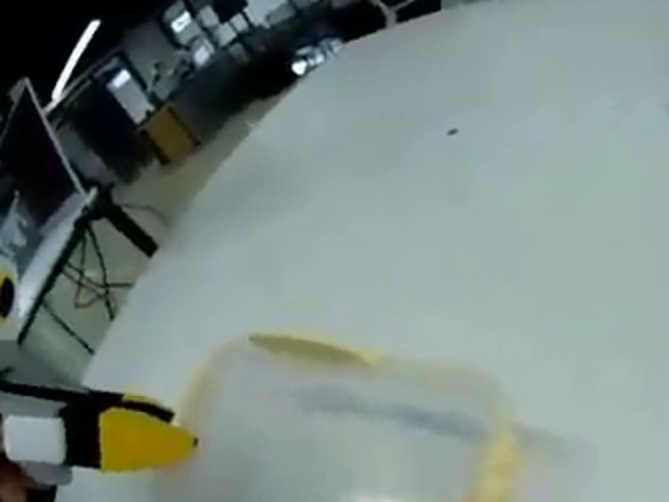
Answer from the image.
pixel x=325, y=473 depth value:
21.8 centimetres
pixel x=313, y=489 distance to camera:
21.4 centimetres
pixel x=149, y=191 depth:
468.9 centimetres
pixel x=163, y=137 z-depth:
460.3 centimetres
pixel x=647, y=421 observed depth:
13.8 centimetres
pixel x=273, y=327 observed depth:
33.6 centimetres
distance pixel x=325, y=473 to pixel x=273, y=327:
14.1 centimetres
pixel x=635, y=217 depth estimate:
21.5 centimetres
